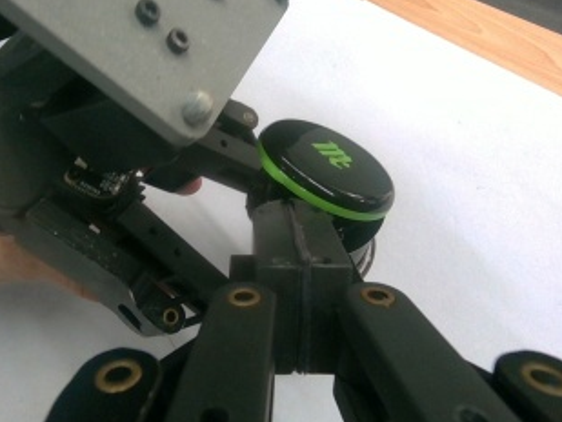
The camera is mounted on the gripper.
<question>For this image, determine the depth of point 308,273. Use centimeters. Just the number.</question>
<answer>9.4</answer>
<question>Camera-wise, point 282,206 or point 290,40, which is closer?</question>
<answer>point 282,206</answer>
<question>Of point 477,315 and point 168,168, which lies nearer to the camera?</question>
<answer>point 168,168</answer>
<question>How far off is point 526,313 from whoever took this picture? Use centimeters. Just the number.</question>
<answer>20.0</answer>
